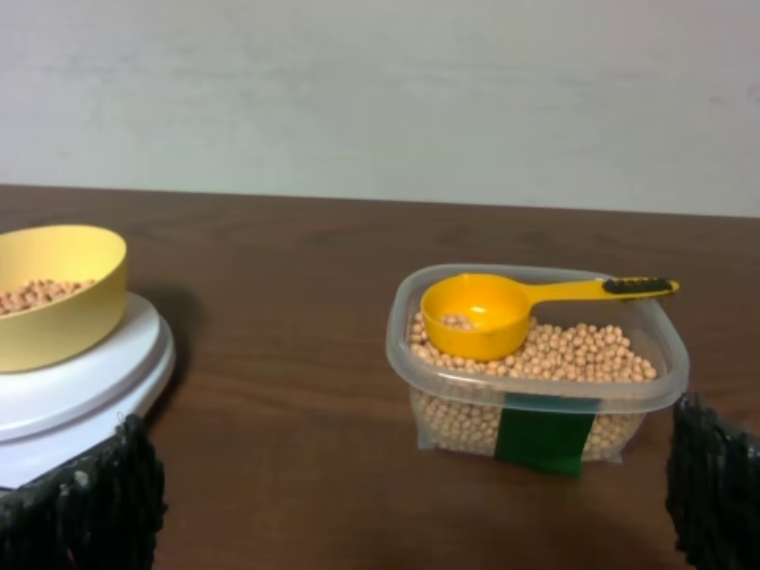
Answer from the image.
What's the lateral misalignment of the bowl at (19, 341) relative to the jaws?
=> 0.207 m left
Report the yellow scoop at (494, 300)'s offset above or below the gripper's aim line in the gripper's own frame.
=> 0.073 m down
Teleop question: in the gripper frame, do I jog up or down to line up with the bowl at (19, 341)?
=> down
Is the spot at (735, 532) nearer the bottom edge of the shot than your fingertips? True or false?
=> true
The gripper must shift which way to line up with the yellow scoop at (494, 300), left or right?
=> right
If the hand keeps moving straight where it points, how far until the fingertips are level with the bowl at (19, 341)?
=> 0.164 m
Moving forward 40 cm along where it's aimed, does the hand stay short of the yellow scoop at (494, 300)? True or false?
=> false
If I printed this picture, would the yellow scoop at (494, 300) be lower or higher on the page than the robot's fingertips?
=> higher
